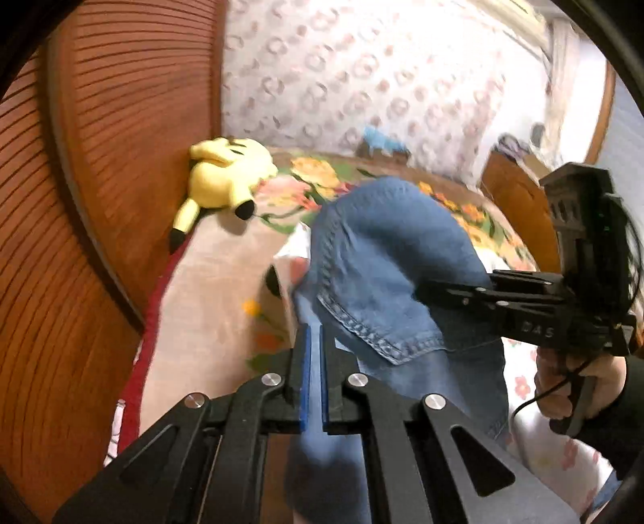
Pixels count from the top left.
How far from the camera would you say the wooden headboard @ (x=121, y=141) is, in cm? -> 32.4
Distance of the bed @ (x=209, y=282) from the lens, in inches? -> 19.2
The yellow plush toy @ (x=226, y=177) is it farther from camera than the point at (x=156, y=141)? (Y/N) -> Y.
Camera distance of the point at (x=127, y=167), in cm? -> 36.9
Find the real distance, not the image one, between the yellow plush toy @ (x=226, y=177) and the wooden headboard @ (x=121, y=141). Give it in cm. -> 32.9
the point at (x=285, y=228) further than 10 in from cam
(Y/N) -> Y.
